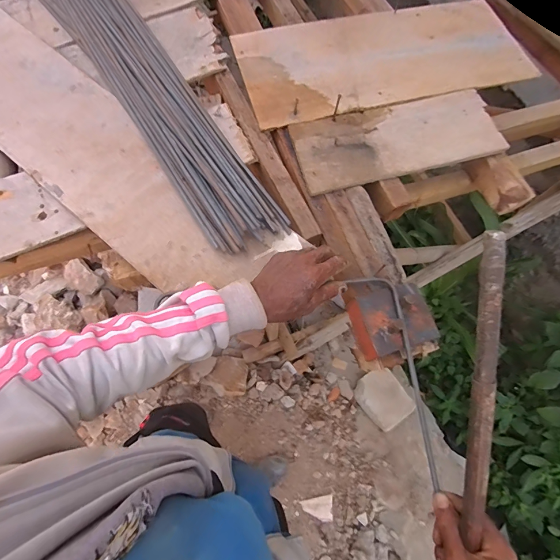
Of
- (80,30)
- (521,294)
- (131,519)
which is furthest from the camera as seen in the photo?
(521,294)

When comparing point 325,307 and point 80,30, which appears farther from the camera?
point 325,307

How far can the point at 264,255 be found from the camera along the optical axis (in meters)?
0.522

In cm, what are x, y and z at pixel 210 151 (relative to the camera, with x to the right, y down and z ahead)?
(-11.6, -21.3, 56.6)

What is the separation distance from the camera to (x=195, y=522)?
25.6cm

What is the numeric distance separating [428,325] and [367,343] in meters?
0.091

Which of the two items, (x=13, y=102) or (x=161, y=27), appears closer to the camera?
(x=13, y=102)

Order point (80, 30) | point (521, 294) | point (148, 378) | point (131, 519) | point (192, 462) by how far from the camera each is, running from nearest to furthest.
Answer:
point (131, 519) → point (192, 462) → point (148, 378) → point (80, 30) → point (521, 294)

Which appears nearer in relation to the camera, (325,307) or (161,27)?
(161,27)

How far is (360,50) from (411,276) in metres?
0.777

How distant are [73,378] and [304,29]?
772mm

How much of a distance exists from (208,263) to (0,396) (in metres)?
0.294

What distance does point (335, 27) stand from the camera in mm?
717

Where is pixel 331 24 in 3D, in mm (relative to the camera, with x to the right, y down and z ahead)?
(108, -539, 720)

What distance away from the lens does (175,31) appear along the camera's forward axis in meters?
0.699

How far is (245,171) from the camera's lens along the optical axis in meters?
0.566

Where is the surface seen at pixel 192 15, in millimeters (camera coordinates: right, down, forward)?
(-185, -559, 717)

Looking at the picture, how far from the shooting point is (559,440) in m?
1.226

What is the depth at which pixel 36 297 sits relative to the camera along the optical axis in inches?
58.23

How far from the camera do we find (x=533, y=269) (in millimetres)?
1450

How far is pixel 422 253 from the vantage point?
3.872ft

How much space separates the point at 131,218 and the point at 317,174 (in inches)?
12.27

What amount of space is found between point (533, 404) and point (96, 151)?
168.3 centimetres
